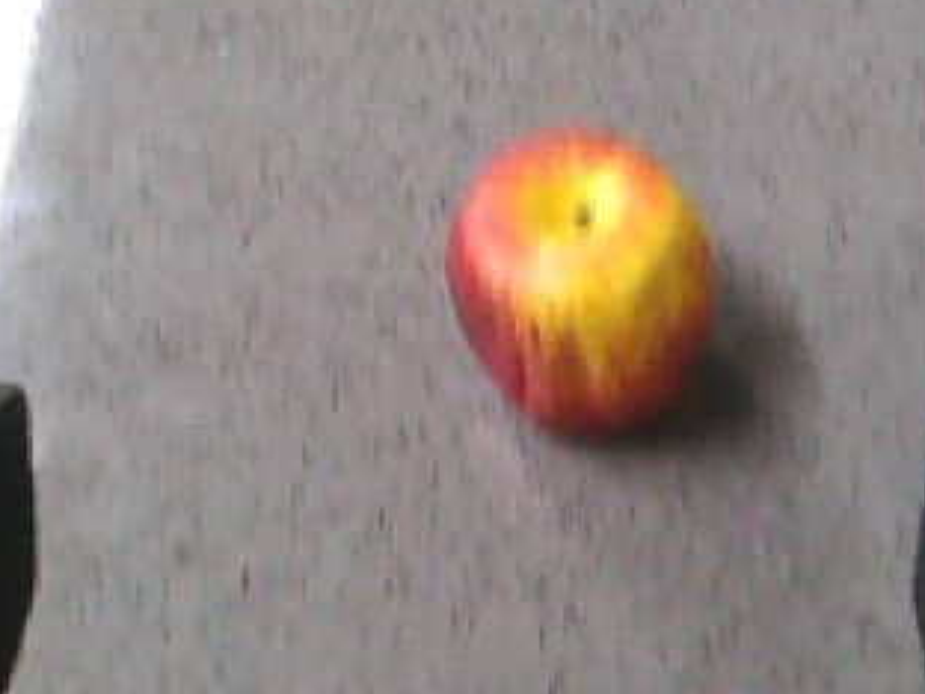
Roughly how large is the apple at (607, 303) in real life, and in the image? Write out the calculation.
Actual size ~ 7.8 cm
Edges: (480, 176), (683, 379)
Size in pixels = sqrt((683 - 480)**2 + (379 - 176)**2) = 287 px
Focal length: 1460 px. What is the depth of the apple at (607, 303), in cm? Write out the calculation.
Distance = focal length * actual size / size in pixels = 1460 * 7.8 / 287 = 39.7 cm
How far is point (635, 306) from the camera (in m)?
0.37
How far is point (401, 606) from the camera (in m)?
0.38
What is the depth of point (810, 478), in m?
0.40
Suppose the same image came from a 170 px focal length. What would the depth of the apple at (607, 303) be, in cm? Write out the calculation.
Distance = focal length * actual size / size in pixels = 170 * 7.8 / 287 = 4.6 cm
